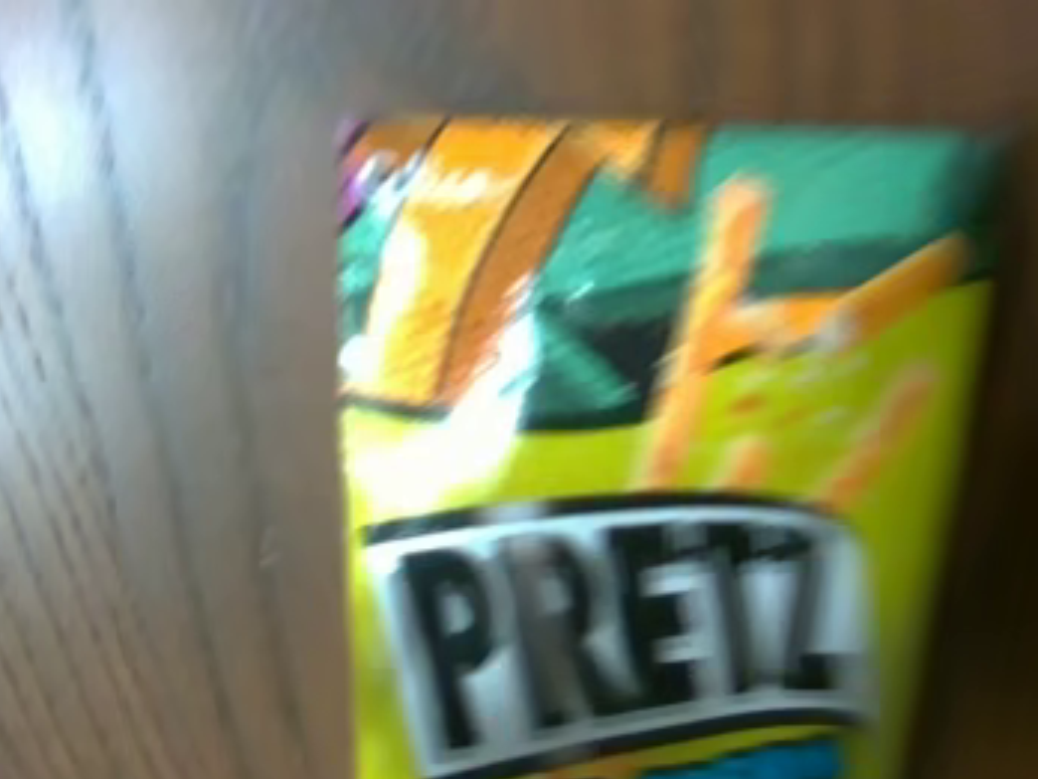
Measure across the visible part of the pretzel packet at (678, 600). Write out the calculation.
Physical span: about 7.3 cm
Edges: (350, 591), (928, 607)
Span in the image = sqrt((928 - 350)^2 + (607 - 591)^2) = 578 px
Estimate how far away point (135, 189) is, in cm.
14.2
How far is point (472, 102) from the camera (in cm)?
13.7
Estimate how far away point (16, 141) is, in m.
0.140
